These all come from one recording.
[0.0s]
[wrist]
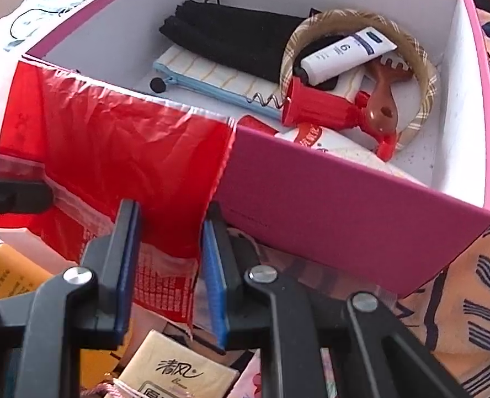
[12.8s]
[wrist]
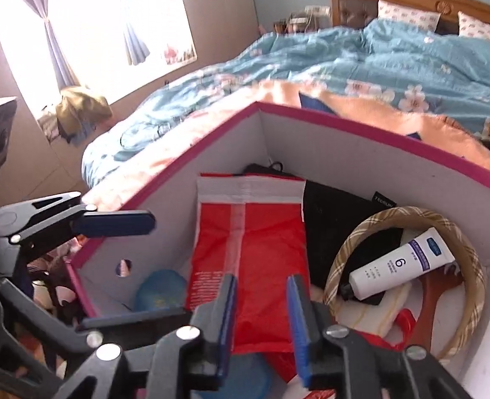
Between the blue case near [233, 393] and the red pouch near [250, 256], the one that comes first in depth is the blue case.
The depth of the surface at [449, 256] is 168 mm.
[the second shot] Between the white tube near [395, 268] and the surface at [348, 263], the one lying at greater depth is the surface at [348, 263].
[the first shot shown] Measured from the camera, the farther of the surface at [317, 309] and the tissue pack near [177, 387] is the tissue pack near [177, 387].
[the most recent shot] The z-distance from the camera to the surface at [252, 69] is 999 mm.
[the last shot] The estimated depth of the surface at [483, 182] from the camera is 138 mm.
